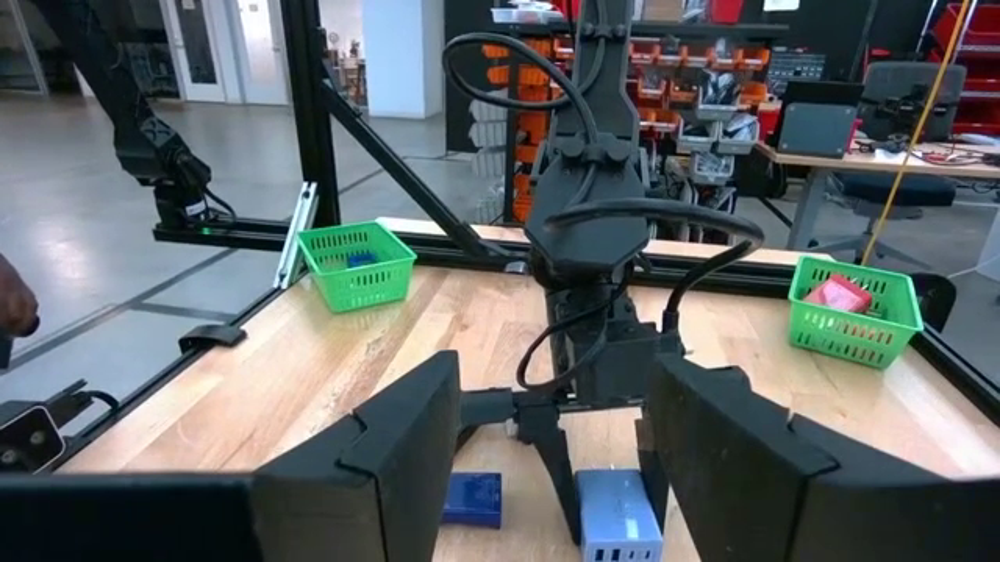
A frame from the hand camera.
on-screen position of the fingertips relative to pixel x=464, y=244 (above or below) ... below
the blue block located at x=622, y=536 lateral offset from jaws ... 5.8 cm to the right
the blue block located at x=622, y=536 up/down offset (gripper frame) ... 18.2 cm down
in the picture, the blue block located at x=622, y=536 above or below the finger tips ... below
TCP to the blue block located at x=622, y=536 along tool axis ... 12.5 cm
